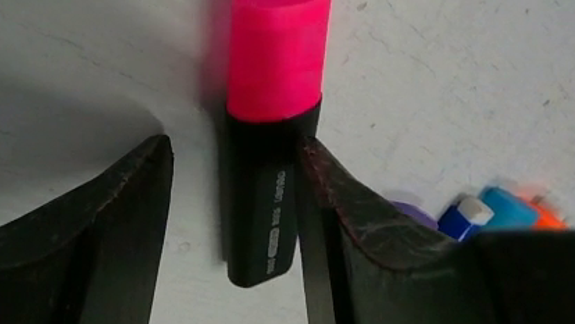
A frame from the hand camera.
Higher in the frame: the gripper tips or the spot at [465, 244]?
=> the gripper tips
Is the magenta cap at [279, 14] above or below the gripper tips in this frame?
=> above
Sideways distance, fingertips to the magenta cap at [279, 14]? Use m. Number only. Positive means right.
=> 0.012
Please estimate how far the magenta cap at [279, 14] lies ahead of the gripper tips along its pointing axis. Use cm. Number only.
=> 0.9
